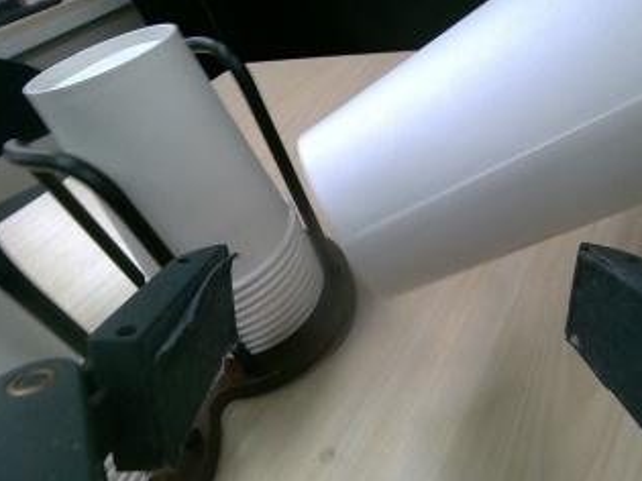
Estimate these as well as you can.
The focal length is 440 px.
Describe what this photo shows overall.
A white cup is tilted above a light wooden table, between the dark jaws of a gripper. Beside it, a rack with black rods holds a stack of white cups, and part of another white stack shows at the left edge.
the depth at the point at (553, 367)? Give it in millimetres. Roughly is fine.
170
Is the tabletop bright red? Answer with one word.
No
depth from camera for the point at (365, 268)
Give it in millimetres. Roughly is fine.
114
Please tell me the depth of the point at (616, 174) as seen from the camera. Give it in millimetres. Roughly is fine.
94
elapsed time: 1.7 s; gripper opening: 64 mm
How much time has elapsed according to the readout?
The elapsed time is 1.7 s.
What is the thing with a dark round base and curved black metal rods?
It is a rack that holds stacks of cups.
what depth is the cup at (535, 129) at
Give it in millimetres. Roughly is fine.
91
